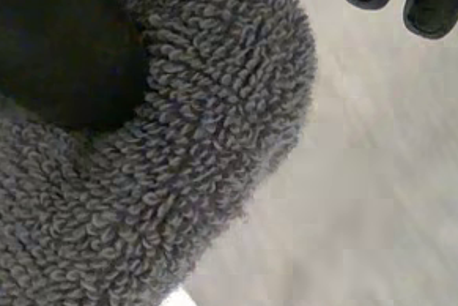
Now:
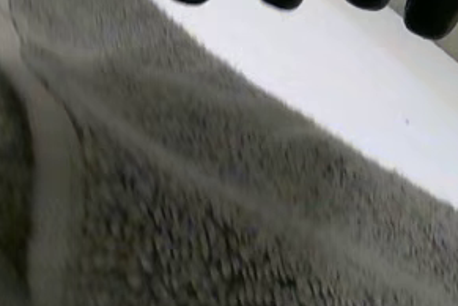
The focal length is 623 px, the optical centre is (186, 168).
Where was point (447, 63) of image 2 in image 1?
out of view
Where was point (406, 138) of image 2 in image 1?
out of view
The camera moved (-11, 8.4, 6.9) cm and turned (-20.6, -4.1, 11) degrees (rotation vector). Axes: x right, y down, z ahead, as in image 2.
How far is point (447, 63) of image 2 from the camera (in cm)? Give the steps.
In image 1: out of view, so can't triangulate
Depth ≈ 57.6 cm
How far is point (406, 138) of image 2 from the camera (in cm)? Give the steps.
In image 1: out of view, so can't triangulate
Depth ≈ 38.6 cm
